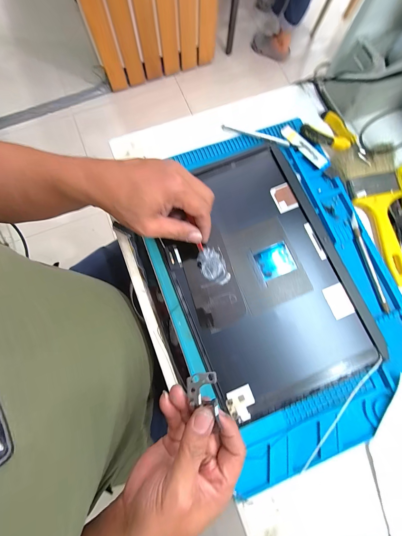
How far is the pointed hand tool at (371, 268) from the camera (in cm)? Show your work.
Edge pixels: (351, 216), (386, 313)
Actual span parallel to the image plane ~ 15.7 cm
Span in pixels = sqrt((386 - 351)**2 + (313 - 216)**2) = 103 px
Focal length ~ 230 px
Distance from the camera = focal length * actual span / span in pixels = 230 * 15.7 / 103 = 35.1 cm
